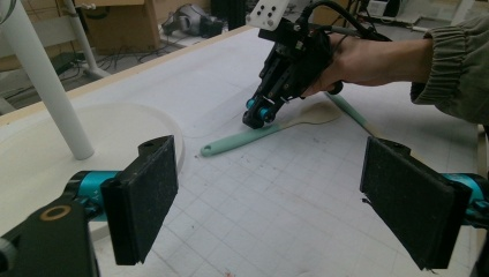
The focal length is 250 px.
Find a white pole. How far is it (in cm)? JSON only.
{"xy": [17, 29], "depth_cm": 18.2}
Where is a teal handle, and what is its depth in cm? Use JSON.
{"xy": [237, 141], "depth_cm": 29.6}
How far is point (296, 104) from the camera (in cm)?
36.9
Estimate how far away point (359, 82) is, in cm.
31.3
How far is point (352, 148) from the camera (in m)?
0.29
